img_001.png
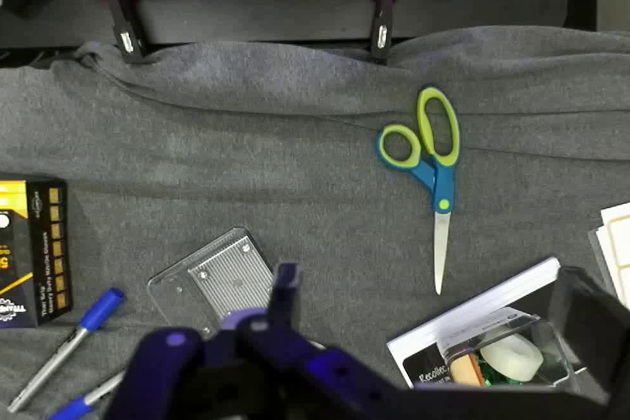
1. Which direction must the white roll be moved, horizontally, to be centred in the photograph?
left
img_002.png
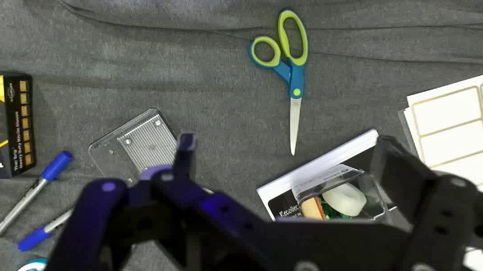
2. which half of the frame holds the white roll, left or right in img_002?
right
